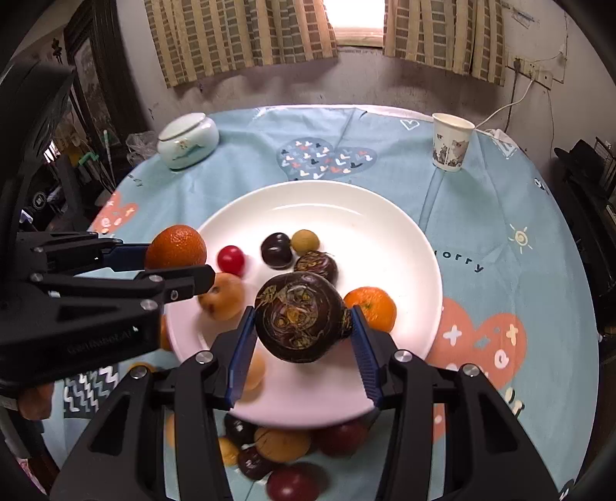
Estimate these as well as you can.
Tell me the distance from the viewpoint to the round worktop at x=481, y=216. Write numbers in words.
Twenty-five centimetres.

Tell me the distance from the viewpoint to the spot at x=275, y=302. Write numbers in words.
Eleven centimetres.

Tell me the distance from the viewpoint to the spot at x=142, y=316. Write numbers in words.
Six centimetres.

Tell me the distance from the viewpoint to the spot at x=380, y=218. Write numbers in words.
Twenty-four centimetres.

